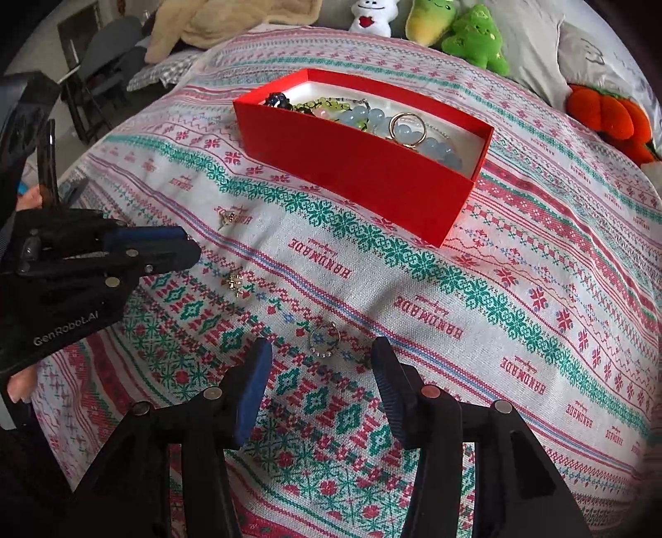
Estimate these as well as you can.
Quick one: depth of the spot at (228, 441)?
About 5.9 cm.
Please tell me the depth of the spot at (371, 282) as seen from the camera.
About 14.1 cm.
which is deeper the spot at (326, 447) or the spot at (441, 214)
The spot at (441, 214).
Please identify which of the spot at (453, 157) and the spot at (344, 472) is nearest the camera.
The spot at (344, 472).
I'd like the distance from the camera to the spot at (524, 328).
About 11.8 cm.
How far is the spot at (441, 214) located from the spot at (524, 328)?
About 8.8 cm.
